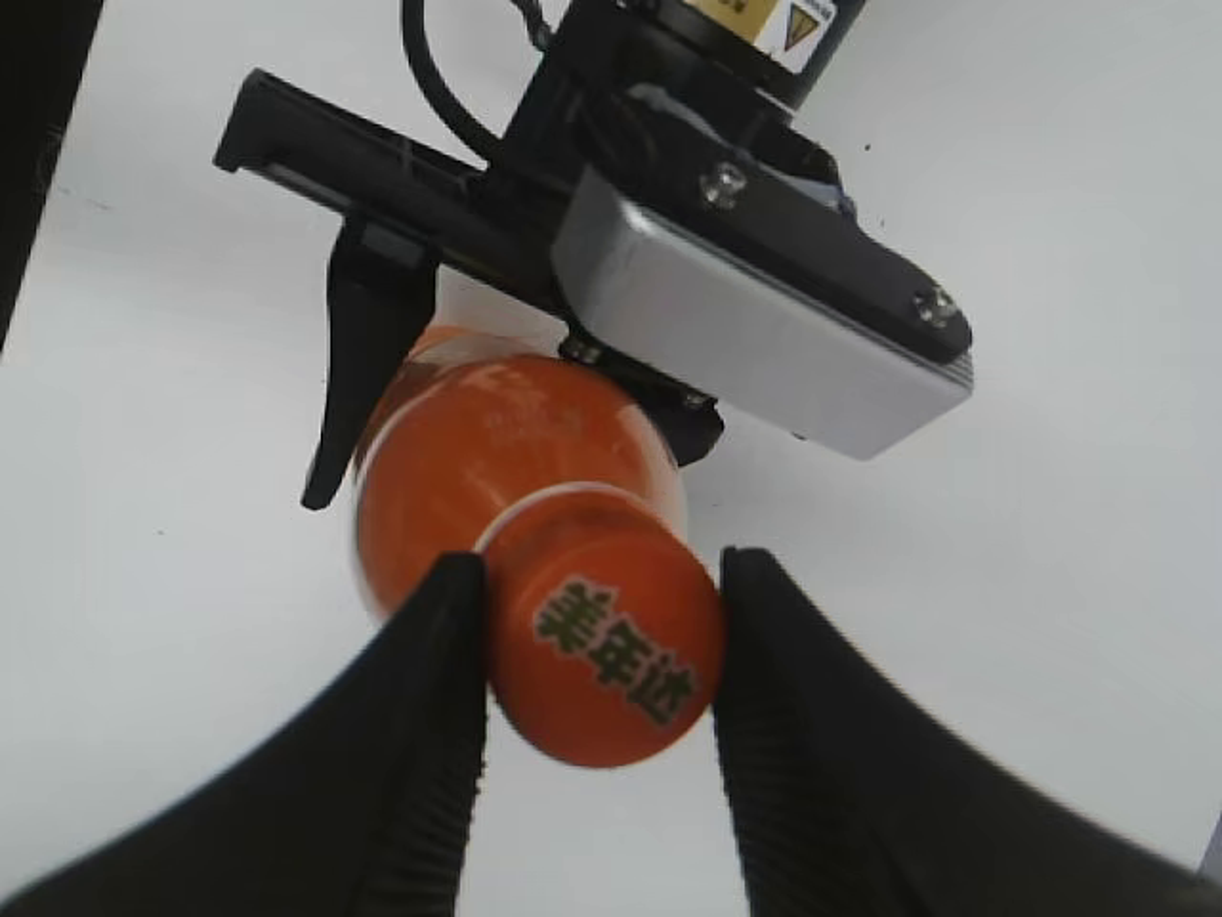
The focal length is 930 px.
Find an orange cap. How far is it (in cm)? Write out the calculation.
Location: (604, 610)
Edge pixels: (598, 486), (613, 764)
Span in pixels = √((613 - 598)² + (764 - 486)²) = 278 px
Real span ≈ 3.5 cm
Distance from the camera = focal length · real span / span in pixels = 930 · 3.5 / 278 = 11.7 cm
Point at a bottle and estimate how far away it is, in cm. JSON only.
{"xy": [503, 449], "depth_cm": 15.4}
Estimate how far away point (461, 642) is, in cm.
9.6
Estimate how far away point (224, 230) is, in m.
0.319
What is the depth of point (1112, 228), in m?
0.389
